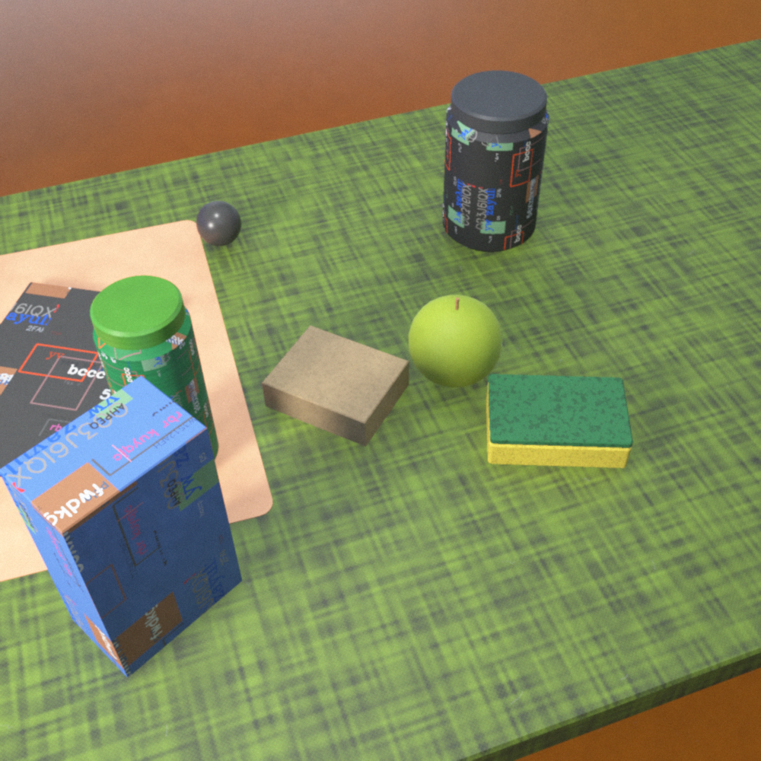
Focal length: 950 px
- What's the distance between the box near (x=128, y=521) and the ball near (x=218, y=223)?
- 39.1 centimeters.
- The sponge near (x=558, y=421) is how far from the camera?
- 66.8 centimeters.
- The surface at (x=179, y=466) is how far from the camera?
- 50.5 centimeters.
- Give the depth of the jar near (x=494, y=160) relative to the camera.
- 76.7 centimeters.
- Depth estimate for the ball near (x=218, y=223), please.
- 82.5 centimeters.
- Checking: how far is the box near (x=128, y=521) from my camera right now?
- 49.5 centimeters.
